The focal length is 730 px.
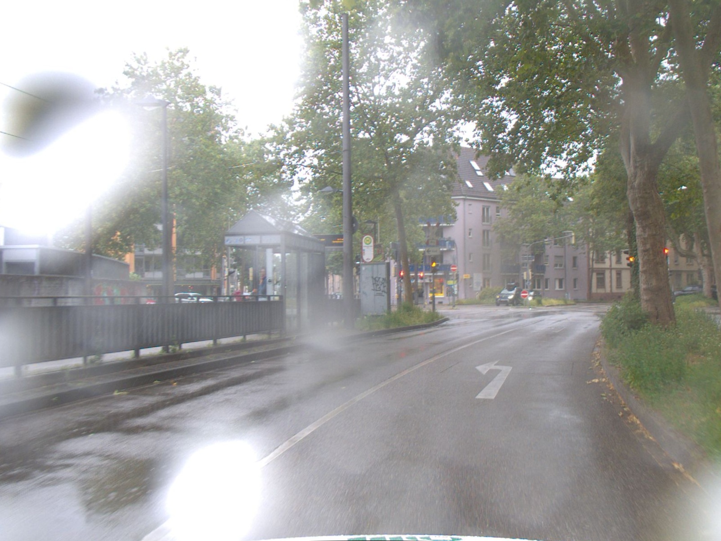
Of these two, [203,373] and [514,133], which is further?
[514,133]

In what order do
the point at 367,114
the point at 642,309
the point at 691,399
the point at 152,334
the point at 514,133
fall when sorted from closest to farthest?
1. the point at 691,399
2. the point at 152,334
3. the point at 642,309
4. the point at 514,133
5. the point at 367,114

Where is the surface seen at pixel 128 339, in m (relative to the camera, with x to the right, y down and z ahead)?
(-3.80, 1.07, 11.96)

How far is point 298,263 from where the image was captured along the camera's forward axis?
1997cm

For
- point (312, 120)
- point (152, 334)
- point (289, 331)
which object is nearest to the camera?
point (152, 334)

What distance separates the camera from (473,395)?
356 inches

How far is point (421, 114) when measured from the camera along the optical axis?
1165 inches

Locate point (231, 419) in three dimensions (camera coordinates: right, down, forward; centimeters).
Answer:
(-133, 147, 753)

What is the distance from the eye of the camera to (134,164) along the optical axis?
150 ft

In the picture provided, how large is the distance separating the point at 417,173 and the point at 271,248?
11308mm

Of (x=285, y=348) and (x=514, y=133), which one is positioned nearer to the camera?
(x=285, y=348)

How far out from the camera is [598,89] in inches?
530

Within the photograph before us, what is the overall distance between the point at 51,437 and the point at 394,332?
16.1 meters

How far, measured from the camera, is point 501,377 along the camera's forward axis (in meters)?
10.7

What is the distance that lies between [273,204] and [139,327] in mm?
67298

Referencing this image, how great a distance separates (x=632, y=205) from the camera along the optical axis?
15.6m

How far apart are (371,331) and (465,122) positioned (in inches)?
348

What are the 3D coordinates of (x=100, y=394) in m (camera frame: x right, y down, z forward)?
(-3.51, 1.59, 9.87)

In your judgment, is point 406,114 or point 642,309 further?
point 406,114

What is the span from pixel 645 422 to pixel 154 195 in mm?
41651

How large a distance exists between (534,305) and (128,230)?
35.4m

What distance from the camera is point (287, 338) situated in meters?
18.4

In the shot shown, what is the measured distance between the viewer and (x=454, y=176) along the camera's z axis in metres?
33.3
